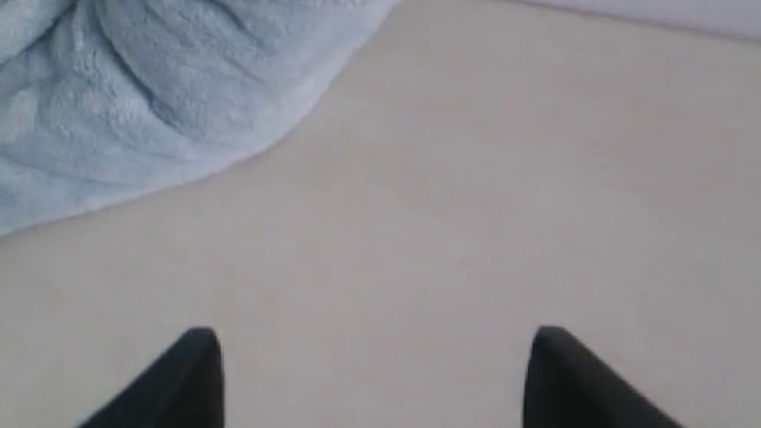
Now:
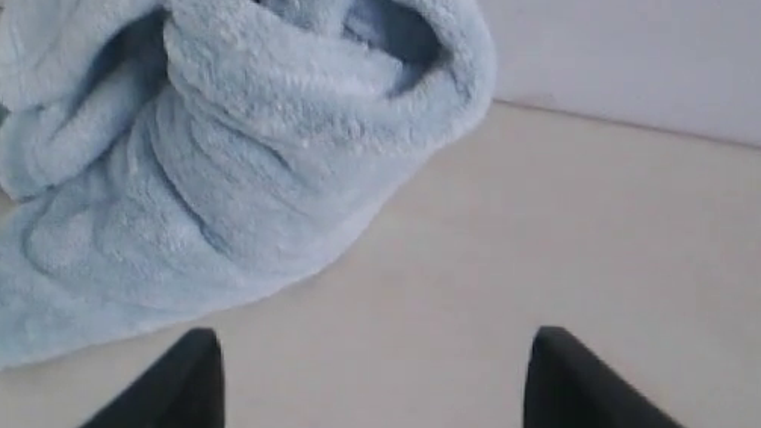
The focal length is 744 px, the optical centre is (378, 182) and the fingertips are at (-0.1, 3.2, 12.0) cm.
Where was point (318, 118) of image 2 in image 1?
out of view
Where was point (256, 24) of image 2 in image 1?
out of view
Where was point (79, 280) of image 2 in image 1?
[25, 155]
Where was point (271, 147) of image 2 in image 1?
[228, 6]
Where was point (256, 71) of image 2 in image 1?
out of view
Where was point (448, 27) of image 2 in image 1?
out of view
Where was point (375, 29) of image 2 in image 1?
out of view
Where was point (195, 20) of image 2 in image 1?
out of view
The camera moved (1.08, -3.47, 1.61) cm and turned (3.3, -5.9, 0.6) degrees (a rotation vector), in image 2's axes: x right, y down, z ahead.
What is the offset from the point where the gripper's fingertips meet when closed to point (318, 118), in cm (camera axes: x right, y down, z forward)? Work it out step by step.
In image 1: out of view, so can't triangulate
Estimated depth ≈ 22.5 cm
Right of the camera = (x − centre x) × depth ÷ focal length = (318 − 378) × 22.5 ÷ 744 = -1.8 cm
Down from the camera = (y − centre y) × depth ÷ focal length = (118 − 182) × 22.5 ÷ 744 = -1.9 cm
From the fingertips = (right, down, depth) − fingertips = (-1.8, -1.9, 22.5) − (-0.1, 3.2, 12.0) = (-1.7, -5.1, 10.5) cm
Between the fingers? no
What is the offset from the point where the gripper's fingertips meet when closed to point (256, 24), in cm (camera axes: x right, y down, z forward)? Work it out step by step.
In image 1: out of view, so can't triangulate
Estimated depth ≈ 22.9 cm
Right of the camera = (x − centre x) × depth ÷ focal length = (256 − 378) × 22.9 ÷ 744 = -3.8 cm
Down from the camera = (y − centre y) × depth ÷ focal length = (24 − 182) × 22.9 ÷ 744 = -4.9 cm
From the fingertips = (right, down, depth) − fingertips = (-3.8, -4.9, 22.9) − (-0.1, 3.2, 12.0) = (-3.7, -8.1, 10.9) cm
Between the fingers? no
